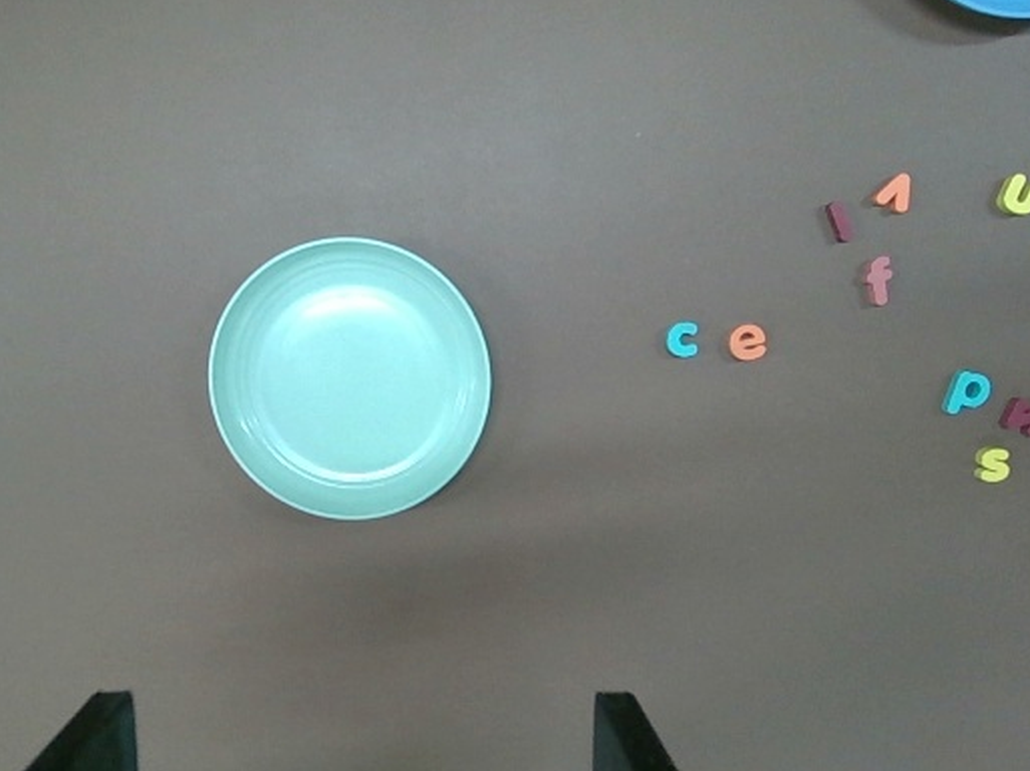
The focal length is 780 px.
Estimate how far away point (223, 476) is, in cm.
58.1
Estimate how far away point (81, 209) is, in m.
0.555
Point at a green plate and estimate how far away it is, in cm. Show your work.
Position in the image: (352, 378)
Edges: (207, 378), (490, 378)
Span in pixels = 490 - 207 = 283 px
True span ≈ 19.8 cm
Distance = focal length · true span / span in pixels = 780 · 19.8 / 283 = 54.6 cm
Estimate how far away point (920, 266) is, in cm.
53.8
